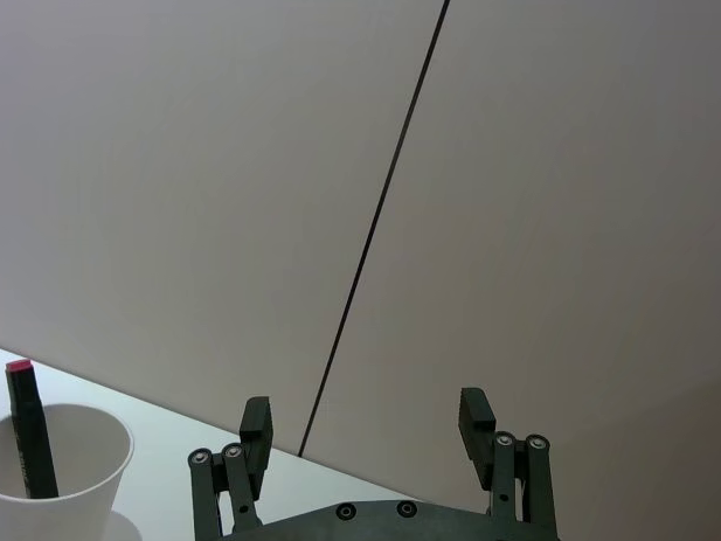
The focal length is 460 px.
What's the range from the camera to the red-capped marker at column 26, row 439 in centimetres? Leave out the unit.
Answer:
29
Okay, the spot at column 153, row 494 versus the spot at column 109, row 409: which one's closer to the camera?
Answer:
spot at column 153, row 494
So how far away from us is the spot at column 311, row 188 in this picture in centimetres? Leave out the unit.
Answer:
43
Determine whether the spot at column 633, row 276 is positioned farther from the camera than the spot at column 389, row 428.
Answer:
No.
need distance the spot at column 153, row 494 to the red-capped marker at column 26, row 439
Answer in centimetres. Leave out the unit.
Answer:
15
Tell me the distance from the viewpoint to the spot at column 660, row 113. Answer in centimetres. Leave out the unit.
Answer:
37
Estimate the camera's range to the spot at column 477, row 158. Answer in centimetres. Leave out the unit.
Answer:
40
